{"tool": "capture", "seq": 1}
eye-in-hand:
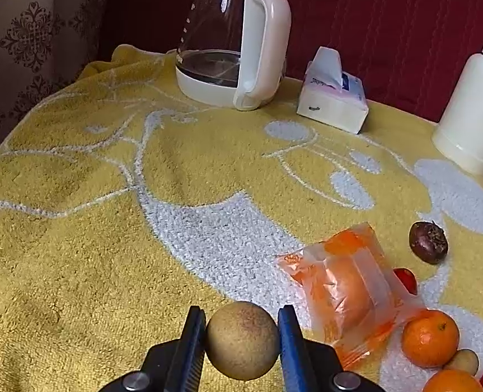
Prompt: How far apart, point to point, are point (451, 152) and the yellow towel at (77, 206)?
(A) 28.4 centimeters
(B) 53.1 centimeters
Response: (B)

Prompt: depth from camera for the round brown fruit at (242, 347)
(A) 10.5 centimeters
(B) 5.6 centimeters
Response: (A)

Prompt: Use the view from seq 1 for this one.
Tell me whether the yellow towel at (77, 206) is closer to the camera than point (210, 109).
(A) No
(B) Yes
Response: (B)

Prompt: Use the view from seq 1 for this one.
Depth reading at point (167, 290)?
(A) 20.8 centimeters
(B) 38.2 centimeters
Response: (A)

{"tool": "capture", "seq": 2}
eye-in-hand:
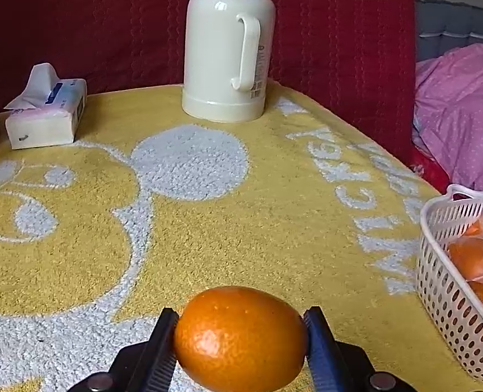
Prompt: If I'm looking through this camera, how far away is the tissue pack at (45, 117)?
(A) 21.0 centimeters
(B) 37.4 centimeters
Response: (B)

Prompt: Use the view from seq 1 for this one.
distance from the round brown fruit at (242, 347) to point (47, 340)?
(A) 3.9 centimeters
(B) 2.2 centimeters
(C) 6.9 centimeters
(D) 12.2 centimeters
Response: (D)

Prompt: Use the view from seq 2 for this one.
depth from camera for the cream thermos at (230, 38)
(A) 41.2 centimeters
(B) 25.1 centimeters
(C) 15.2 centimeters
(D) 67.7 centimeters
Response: (A)

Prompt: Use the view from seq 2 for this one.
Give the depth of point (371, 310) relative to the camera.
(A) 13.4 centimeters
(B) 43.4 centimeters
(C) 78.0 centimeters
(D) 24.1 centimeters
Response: (D)

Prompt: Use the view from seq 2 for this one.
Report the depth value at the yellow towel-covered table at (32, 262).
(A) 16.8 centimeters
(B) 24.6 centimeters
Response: (B)

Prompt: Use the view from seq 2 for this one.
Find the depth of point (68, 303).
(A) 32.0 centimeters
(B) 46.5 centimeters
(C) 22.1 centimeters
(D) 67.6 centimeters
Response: (C)

